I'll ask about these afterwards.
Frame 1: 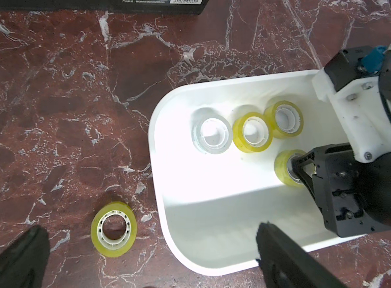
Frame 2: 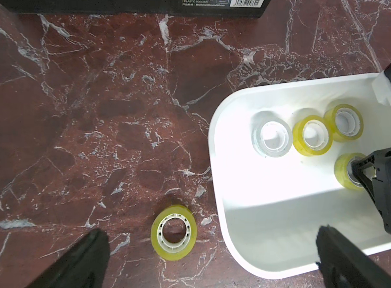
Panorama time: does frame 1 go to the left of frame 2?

no

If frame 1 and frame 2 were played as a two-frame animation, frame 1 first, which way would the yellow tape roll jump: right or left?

right

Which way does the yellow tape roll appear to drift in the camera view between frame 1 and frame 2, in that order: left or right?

right

